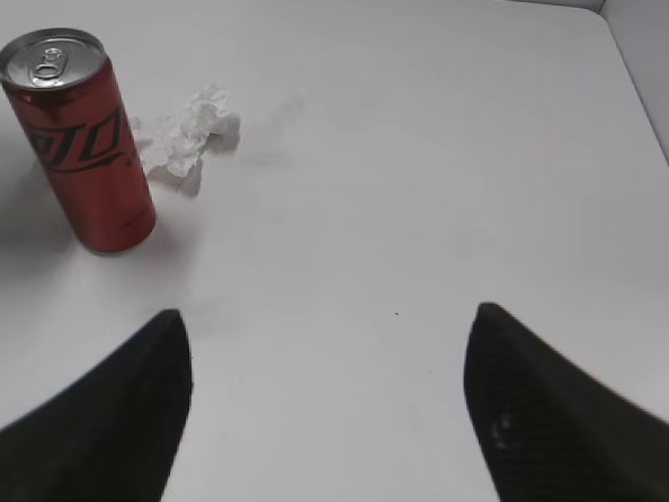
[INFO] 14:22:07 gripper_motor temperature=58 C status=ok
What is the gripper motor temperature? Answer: 58 C
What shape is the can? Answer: It is a tall cylinder.
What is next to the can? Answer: a crumpled white tissue
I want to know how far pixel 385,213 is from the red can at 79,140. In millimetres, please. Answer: 216 millimetres
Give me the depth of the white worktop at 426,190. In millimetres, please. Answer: 440 millimetres
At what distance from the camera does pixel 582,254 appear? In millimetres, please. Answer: 409 millimetres
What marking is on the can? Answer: It has large black lettering on its side.
